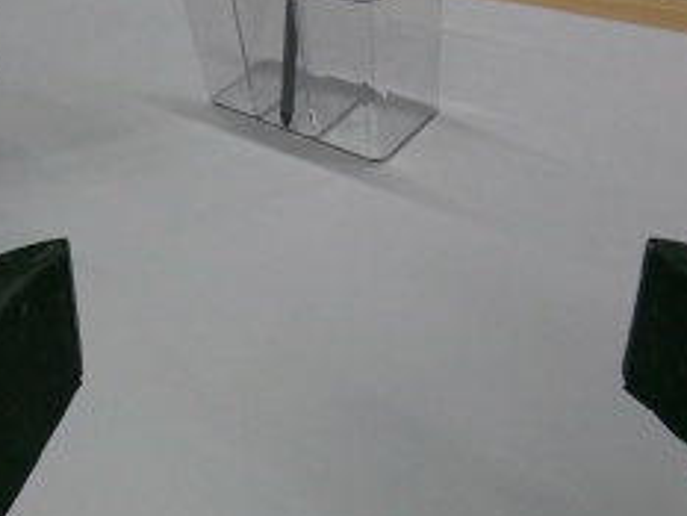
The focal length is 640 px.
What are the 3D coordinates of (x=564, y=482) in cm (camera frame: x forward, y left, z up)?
(20.5, -6.7, -6.8)

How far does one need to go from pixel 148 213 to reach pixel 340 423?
15.1 cm

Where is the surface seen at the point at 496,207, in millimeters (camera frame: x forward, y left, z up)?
(294, -68, 23)

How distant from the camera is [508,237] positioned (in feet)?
0.921

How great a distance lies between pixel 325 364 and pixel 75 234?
149 millimetres

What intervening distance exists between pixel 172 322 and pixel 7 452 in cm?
19.2

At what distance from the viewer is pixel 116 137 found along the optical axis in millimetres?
361

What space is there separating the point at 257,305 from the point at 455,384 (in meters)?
0.085

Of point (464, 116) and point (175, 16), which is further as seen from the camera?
point (175, 16)

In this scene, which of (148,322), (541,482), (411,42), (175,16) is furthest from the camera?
(175,16)

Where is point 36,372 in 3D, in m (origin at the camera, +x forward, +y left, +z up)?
(0.078, 0.038, -0.014)

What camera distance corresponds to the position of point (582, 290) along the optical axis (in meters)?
0.257

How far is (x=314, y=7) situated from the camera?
27.8 cm

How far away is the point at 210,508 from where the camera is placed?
20.5 cm

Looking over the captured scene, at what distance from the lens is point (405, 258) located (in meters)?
0.276

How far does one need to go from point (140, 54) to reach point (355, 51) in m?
0.216

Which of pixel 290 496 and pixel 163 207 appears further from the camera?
pixel 163 207

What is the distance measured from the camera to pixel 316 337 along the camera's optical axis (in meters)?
0.251

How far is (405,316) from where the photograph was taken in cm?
25.4

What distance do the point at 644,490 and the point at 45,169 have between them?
317mm

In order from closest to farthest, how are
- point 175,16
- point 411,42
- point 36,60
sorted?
1. point 411,42
2. point 36,60
3. point 175,16

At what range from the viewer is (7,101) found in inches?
15.83

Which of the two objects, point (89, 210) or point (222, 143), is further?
point (222, 143)
